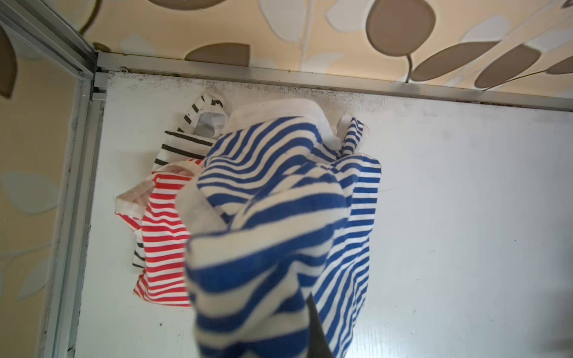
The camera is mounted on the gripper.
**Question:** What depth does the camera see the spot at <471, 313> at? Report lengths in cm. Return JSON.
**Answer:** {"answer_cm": 30.2}

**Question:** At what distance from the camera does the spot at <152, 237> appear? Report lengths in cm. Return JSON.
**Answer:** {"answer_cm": 19.3}

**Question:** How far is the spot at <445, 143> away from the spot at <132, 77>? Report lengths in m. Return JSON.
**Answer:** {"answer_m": 0.487}

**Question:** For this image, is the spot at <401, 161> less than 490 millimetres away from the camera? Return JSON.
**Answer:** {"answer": true}

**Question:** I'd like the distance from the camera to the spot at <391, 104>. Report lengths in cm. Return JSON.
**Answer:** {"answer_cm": 32.9}

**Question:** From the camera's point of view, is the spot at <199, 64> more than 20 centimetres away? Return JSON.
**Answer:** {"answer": true}

